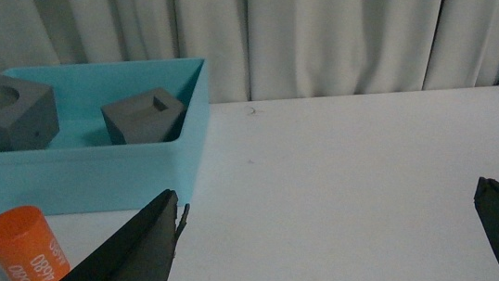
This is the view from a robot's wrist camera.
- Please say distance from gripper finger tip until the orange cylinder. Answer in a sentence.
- Right now, the orange cylinder is 13.0 inches from the gripper tips.
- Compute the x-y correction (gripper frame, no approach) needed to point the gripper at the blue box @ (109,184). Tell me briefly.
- Shift 8.1 inches left and 8.4 inches down.
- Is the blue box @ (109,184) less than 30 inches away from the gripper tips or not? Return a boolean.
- True
